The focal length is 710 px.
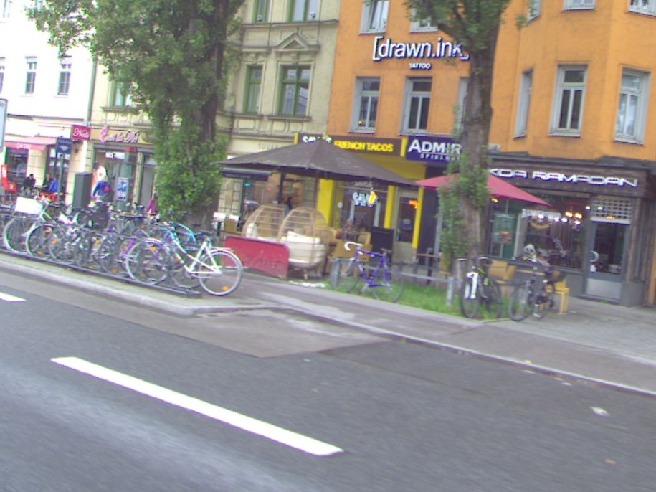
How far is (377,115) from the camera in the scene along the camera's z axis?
23874 mm

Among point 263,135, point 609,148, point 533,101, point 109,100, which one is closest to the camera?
point 609,148

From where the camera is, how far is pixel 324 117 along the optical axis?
83.1 feet

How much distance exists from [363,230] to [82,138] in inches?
572

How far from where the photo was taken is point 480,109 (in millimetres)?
13417

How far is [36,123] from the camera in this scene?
35.9 metres

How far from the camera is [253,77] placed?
28.0m

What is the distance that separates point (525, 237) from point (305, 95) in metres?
11.7

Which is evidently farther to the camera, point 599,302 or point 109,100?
point 109,100

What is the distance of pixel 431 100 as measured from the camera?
2260 centimetres

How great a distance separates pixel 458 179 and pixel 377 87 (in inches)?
550

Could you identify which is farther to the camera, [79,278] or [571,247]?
[571,247]

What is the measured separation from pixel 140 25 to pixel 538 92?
33.8ft

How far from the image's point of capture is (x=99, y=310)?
30.7 feet

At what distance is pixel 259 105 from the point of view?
2813cm

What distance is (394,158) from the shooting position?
2330 centimetres

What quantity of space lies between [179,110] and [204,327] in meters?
10.3

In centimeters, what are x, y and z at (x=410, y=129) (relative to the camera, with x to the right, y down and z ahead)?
(279, -376, 2341)

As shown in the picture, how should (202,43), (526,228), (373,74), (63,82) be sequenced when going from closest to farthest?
(202,43) → (526,228) → (373,74) → (63,82)

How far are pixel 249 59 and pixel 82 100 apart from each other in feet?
34.3

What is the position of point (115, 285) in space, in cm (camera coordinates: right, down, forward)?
(-318, 57, 1112)

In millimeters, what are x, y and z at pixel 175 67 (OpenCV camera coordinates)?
(-3526, -4040, 16983)
